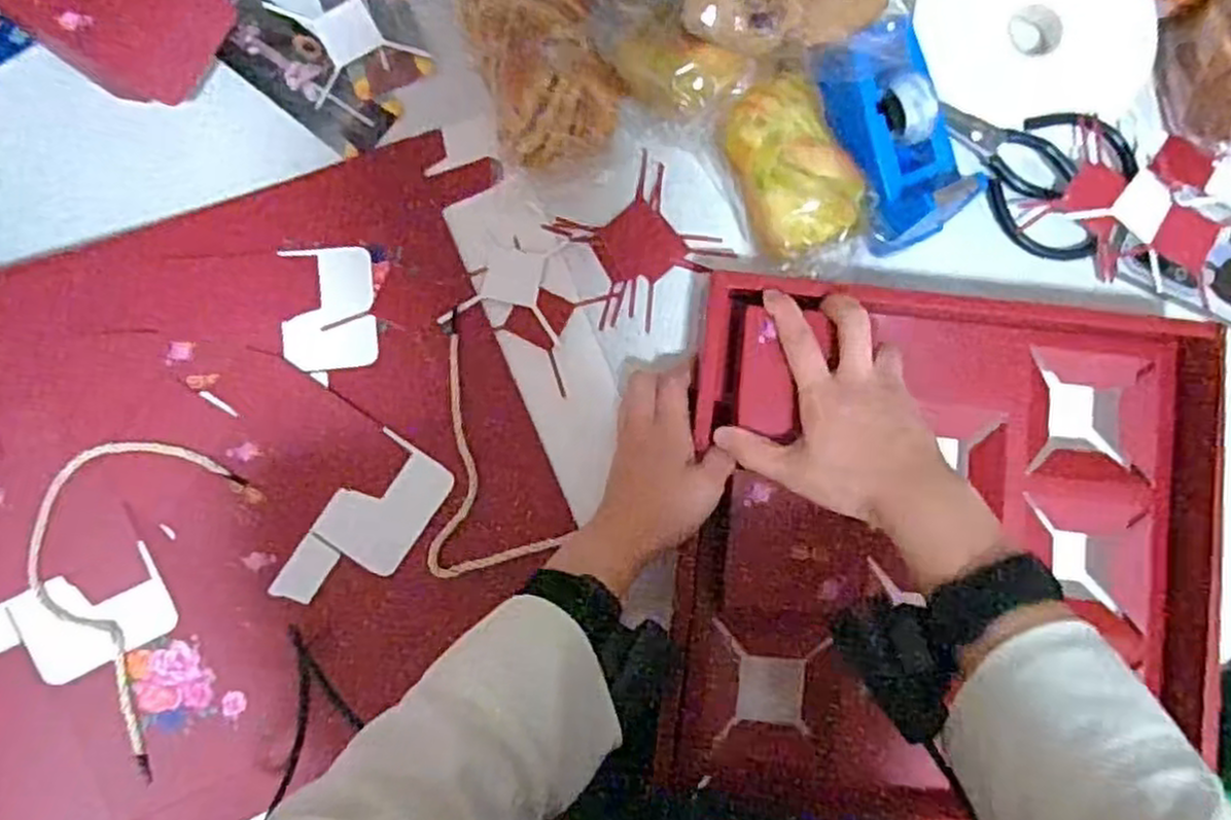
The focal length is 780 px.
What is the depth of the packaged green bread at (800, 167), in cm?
53.9
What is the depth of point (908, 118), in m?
0.485
